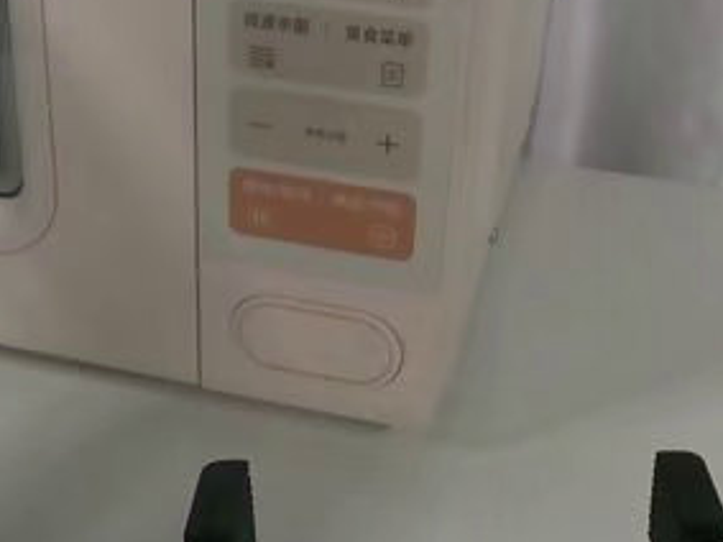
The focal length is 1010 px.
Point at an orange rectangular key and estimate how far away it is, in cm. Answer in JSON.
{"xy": [323, 218], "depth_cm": 30.6}
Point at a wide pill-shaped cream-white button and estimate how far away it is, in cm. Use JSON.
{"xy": [323, 341], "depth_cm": 32.5}
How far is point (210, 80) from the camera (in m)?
0.30
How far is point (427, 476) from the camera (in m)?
0.33
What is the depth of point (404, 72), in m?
0.28
